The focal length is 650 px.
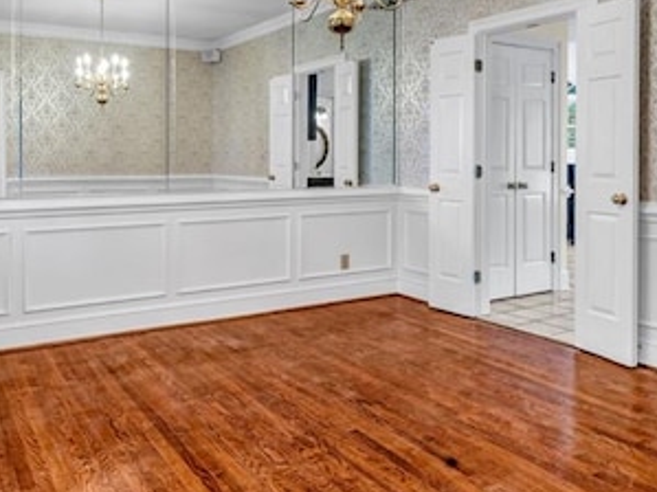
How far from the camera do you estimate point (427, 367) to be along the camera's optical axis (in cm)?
386

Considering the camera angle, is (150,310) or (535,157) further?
(535,157)

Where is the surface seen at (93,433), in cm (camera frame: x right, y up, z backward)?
(-102, -80, -280)

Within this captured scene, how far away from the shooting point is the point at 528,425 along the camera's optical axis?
313cm

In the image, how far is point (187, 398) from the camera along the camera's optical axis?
3.25 meters

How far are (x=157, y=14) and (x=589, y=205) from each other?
10.1ft

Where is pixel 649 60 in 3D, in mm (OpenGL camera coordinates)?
(1827, 1091, -3913)

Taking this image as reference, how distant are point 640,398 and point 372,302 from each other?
222 cm

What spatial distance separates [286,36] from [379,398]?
292 cm

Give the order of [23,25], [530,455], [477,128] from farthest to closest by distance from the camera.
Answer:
1. [477,128]
2. [23,25]
3. [530,455]

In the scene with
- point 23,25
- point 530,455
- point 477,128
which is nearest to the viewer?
point 530,455

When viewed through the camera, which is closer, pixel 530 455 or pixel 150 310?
pixel 530 455

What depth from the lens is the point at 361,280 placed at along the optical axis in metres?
5.48

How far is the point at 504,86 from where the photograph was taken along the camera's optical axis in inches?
210

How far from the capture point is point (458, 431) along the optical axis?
3.02 meters

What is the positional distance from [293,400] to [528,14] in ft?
9.87

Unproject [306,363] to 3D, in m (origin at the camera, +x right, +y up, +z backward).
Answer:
(-0.15, -0.65, -3.84)

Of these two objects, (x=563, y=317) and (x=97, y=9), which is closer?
(x=97, y=9)

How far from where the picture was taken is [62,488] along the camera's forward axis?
235 centimetres

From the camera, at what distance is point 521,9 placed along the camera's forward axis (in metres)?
4.49

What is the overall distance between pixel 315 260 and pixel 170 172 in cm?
138

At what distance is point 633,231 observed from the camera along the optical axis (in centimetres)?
396

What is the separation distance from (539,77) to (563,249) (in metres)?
1.56
